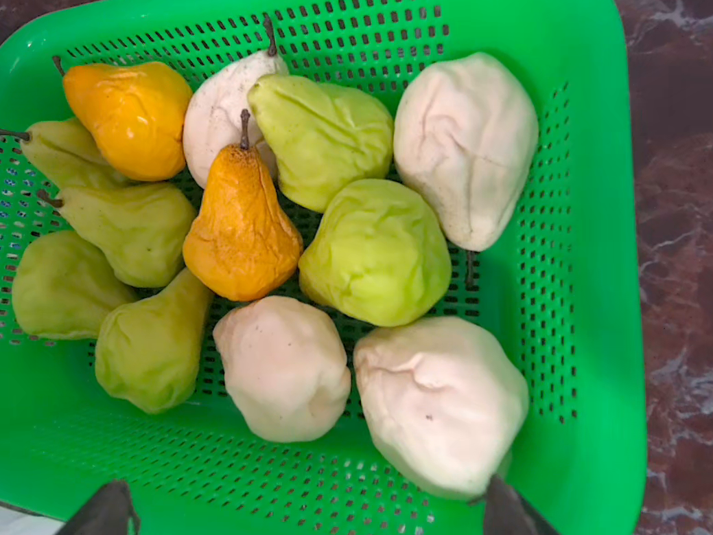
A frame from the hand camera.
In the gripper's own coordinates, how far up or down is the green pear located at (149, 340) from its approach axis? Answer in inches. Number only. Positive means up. -2.9
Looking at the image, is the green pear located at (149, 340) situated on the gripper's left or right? left
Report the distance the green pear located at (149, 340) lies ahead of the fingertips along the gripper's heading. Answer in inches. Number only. 5.6
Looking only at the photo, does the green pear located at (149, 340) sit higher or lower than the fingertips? higher
